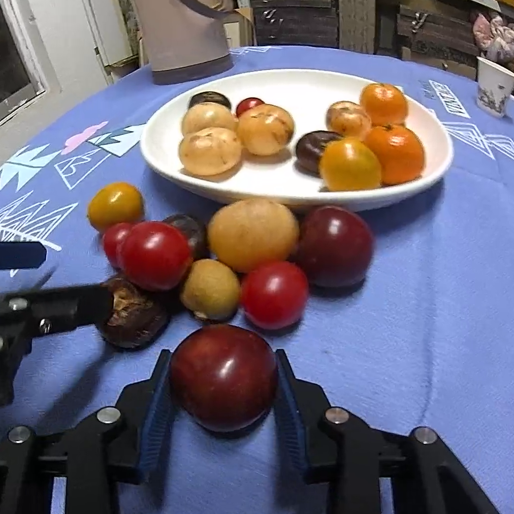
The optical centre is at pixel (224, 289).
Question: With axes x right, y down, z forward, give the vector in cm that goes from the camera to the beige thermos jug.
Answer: (-4.6, -39.8, 40.7)

